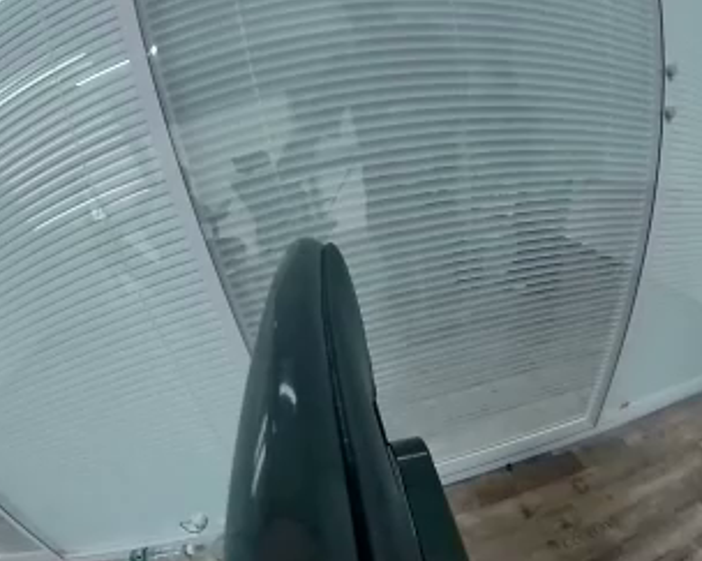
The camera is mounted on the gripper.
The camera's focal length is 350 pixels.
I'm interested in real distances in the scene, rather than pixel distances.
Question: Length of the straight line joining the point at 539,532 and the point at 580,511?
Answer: 174 millimeters

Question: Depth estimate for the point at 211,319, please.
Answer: 737 millimeters

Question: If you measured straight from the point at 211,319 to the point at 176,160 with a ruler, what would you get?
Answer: 323 millimeters

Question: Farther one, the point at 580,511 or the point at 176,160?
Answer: the point at 580,511

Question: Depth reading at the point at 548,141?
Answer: 760 millimeters

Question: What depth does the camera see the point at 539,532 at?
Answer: 791 millimeters

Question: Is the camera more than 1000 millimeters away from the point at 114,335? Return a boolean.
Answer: false

